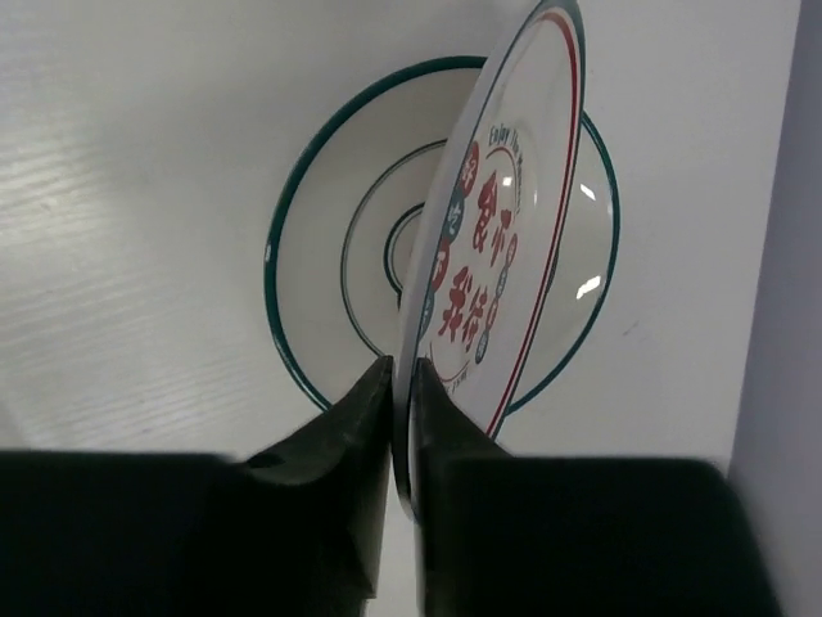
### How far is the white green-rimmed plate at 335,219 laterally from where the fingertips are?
30 mm to the left

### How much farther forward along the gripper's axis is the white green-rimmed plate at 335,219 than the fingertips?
around 79 mm

